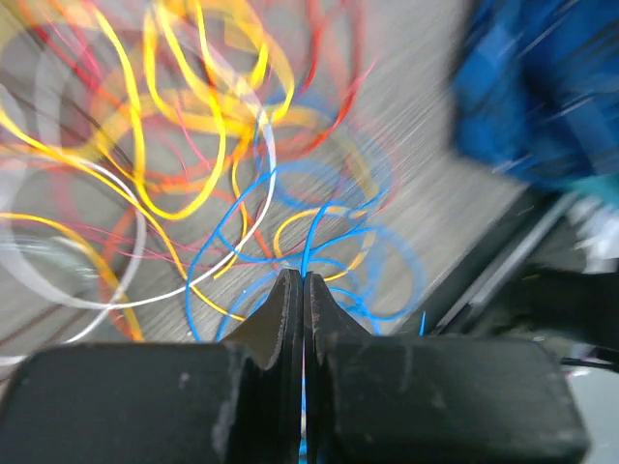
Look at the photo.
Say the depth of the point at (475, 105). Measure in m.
Approx. 0.321m
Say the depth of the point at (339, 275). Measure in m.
Approx. 0.291m
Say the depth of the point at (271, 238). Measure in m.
Approx. 0.265m
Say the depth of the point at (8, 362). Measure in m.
Approx. 0.203m
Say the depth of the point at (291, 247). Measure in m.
Approx. 0.273m
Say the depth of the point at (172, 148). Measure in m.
Approx. 0.237m
